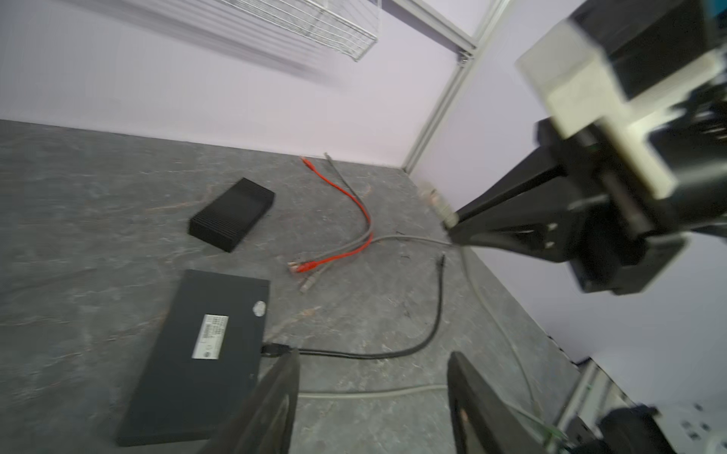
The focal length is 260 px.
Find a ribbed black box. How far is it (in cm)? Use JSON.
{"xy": [223, 223], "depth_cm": 38.4}
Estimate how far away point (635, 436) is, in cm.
30.4
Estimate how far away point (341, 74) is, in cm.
62.6
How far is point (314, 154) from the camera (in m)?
0.720
